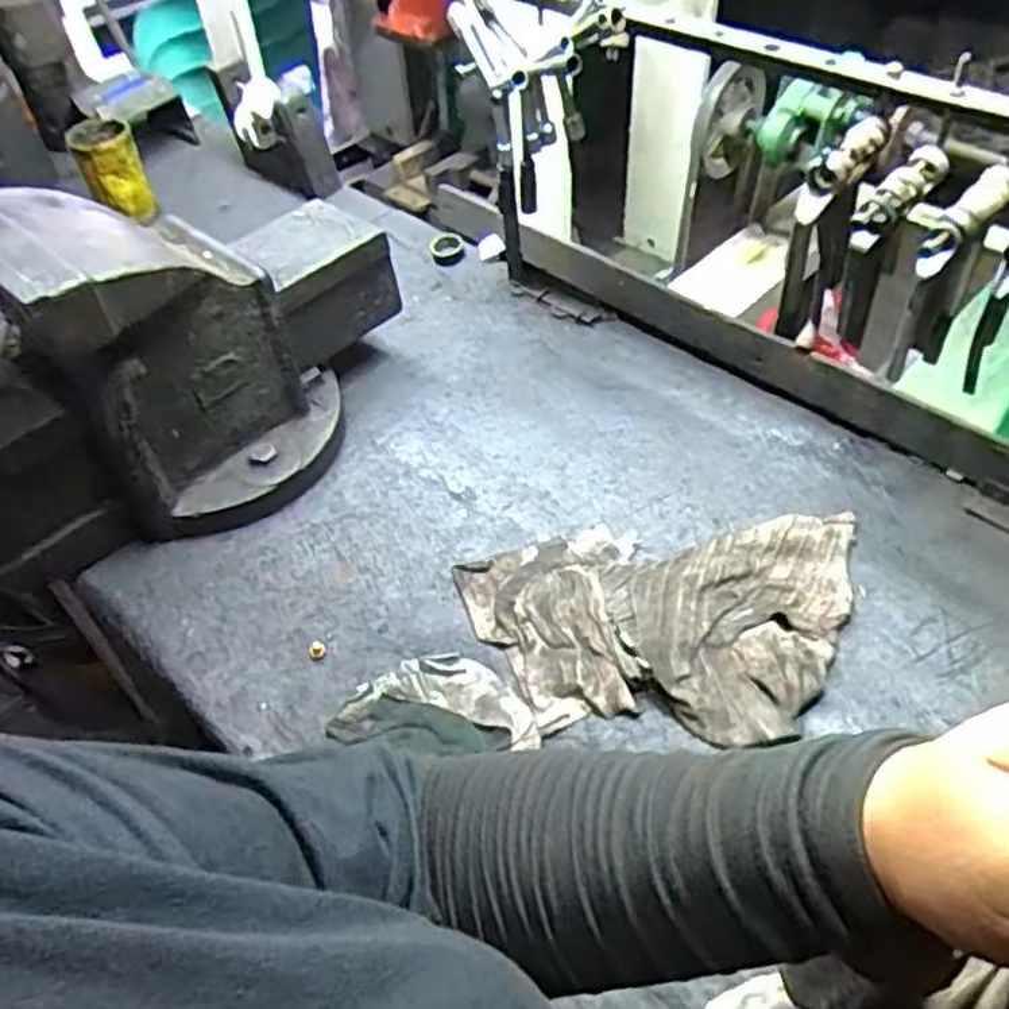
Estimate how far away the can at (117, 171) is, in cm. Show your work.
Opposite edges: (97, 119), (134, 220)
Physical span ≈ 14.2 cm
Span in pixels = √((134 − 97)² + (220 − 119)²) = 108 px
Focal length ≈ 850 px
Depth = focal length × physical span ÷ span in pixels = 850 × 14.2 ÷ 108 = 111.8 cm
